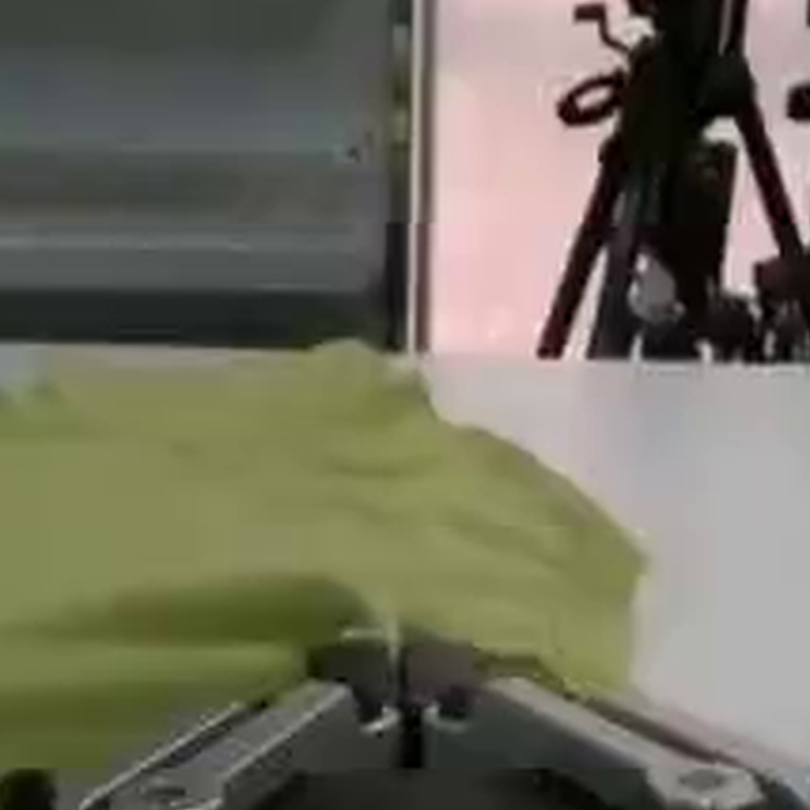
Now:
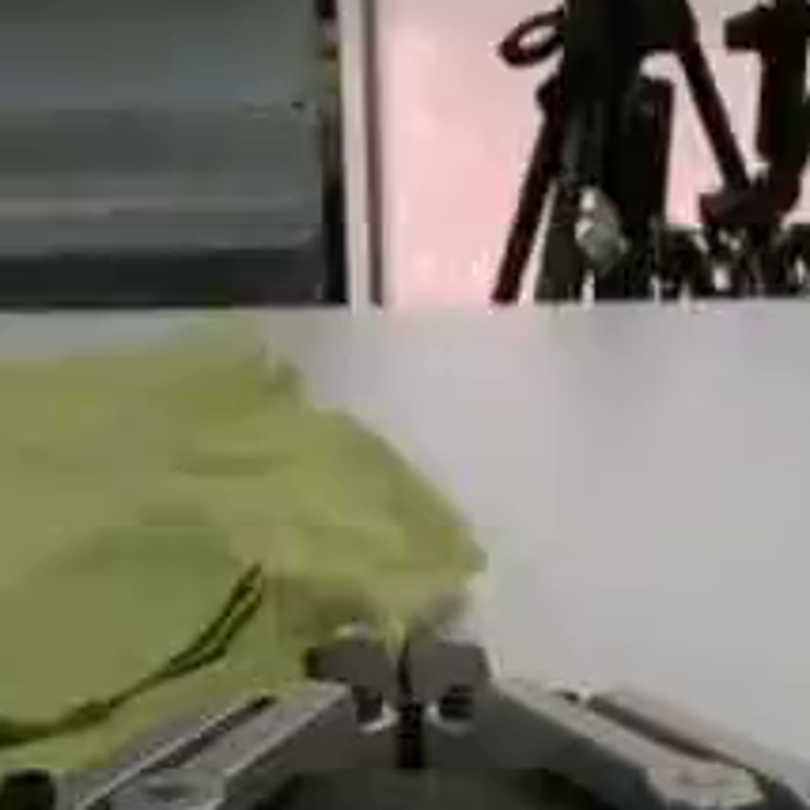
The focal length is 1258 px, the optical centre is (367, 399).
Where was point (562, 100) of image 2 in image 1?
[619, 161]
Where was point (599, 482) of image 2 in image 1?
[705, 540]
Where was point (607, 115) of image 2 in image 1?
[666, 178]
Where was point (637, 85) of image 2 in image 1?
[698, 149]
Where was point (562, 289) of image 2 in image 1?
[614, 348]
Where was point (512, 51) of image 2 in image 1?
[569, 111]
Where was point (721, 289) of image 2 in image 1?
[771, 356]
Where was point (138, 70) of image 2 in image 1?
[194, 112]
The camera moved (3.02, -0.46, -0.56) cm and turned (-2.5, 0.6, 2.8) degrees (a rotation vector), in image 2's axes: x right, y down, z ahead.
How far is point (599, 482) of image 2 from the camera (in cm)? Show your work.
In image 1: (705, 540)
Lens distortion: small
With the camera's turn undone = (705, 540) rotated by (2.5, -0.6, -2.8) degrees = (695, 468)
Parallax in x = 695 − 599 = 96 px
Pixels from centre = 695 − 367 = 328 px
Depth = (focal length × move right − pixels from centre × move ahead) / parallax = (1258 × 3.02 − 328 × (-0.56)) / 96 = (3799.16 − (-183.68)) / 96 = 3982.84 / 96 = 41.5 cm
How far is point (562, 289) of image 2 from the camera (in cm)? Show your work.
In image 1: (614, 348)
Lens distortion: small
With the camera's turn undone = (614, 348) rotated by (2.5, -0.6, -2.8) degrees = (597, 281)
Parallax in x = 597 − 562 = 35 px
Pixels from centre = 597 − 367 = 230 px
Depth = (focal length × move right − pixels from centre × move ahead) / parallax = (1258 × 3.02 − 230 × (-0.56)) / 35 = (3799.16 − (-128.8)) / 35 = 3927.96 / 35 = 112.2 cm
